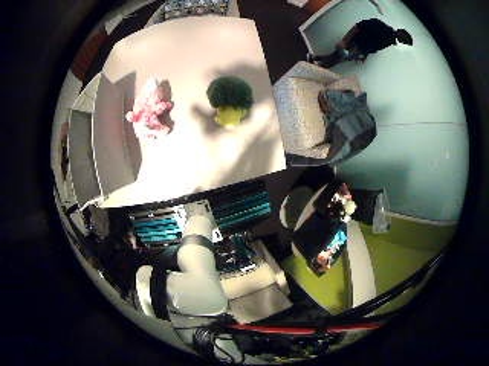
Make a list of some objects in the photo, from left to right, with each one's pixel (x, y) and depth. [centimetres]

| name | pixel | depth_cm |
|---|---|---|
| green broccoli plush toy | [233, 98] | 29.4 |
| beige fabric armchair | [303, 124] | 89.3 |

